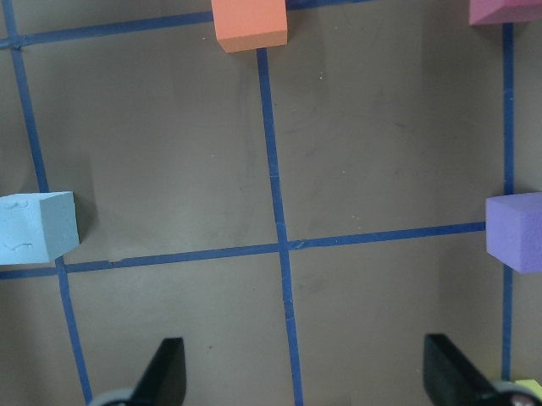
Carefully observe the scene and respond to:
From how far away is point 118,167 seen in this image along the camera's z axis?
40.9 cm

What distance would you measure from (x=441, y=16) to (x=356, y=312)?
12.30 inches

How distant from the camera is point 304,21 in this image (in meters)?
0.377

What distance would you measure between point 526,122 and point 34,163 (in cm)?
50.5

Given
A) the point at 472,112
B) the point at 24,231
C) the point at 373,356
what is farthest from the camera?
the point at 373,356

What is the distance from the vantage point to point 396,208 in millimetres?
410

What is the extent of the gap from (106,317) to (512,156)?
0.466 meters

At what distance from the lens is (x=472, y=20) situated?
371 millimetres

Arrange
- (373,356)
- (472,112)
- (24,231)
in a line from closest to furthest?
(24,231) → (472,112) → (373,356)

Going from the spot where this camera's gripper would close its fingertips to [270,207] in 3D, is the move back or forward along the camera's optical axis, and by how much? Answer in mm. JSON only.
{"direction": "forward", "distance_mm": 252}

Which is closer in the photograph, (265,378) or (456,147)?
(456,147)

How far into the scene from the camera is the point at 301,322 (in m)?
0.436

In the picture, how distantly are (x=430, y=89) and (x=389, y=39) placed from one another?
0.209 ft

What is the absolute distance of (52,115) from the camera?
0.401 meters

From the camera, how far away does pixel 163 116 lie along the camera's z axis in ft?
1.305

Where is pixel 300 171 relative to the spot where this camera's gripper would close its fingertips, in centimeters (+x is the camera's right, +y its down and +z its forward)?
(1.7, -9.2, 24.5)

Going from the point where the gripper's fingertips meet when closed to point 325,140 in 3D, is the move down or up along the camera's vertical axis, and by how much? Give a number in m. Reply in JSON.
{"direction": "up", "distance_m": 0.122}

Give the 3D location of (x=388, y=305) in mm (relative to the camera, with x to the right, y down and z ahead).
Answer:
(127, 111, 430)

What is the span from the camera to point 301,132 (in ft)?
1.304

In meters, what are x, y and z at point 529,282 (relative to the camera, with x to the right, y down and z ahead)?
(0.278, 0.085, 0.422)

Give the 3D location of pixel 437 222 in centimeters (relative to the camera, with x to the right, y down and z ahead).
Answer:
(17.3, 1.9, 41.2)

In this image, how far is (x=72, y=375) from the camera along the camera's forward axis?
0.453 metres

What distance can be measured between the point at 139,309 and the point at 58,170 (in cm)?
17.3

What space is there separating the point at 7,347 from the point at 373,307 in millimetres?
420

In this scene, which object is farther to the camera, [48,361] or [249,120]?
[48,361]

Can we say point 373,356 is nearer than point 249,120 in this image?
No

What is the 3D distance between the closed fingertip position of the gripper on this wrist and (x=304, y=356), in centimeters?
30.6
